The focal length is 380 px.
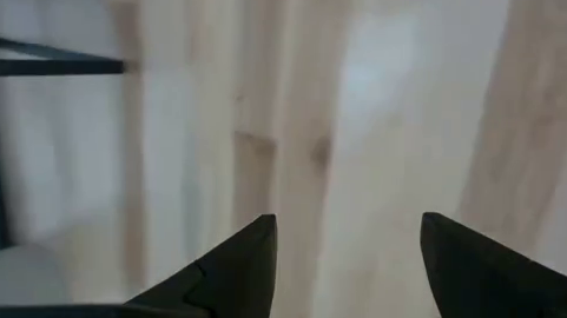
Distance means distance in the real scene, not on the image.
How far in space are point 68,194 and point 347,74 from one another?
0.327m

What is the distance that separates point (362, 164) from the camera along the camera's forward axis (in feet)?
0.820

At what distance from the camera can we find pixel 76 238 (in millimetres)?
425

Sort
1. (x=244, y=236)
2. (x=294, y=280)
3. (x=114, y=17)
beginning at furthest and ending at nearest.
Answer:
(x=114, y=17), (x=294, y=280), (x=244, y=236)

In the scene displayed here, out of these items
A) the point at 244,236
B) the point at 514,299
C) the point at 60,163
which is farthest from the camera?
the point at 60,163

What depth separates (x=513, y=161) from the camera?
206 millimetres

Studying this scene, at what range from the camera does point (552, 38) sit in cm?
18.5

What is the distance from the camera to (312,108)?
25.8 centimetres

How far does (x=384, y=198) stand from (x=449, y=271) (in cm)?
16.7

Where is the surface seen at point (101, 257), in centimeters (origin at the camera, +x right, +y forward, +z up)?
(-18.9, 41.2, -10.3)

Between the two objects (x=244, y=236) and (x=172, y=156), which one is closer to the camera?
(x=244, y=236)

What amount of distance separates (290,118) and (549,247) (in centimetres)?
17.9

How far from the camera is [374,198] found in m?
0.251

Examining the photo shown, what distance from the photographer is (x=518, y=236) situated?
0.212 metres

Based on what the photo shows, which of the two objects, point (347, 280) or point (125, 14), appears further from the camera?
point (125, 14)

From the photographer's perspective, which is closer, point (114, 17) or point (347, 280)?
point (347, 280)

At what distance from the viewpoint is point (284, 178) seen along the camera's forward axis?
28.2 cm

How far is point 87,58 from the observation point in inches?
13.83

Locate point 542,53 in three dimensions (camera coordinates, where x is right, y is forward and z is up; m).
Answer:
(0.135, 0.188, 0.055)

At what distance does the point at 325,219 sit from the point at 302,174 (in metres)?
0.036

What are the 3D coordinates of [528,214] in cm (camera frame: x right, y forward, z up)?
(14.1, 20.8, -3.2)

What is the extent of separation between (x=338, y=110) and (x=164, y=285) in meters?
0.198

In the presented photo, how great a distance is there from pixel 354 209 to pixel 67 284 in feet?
1.230
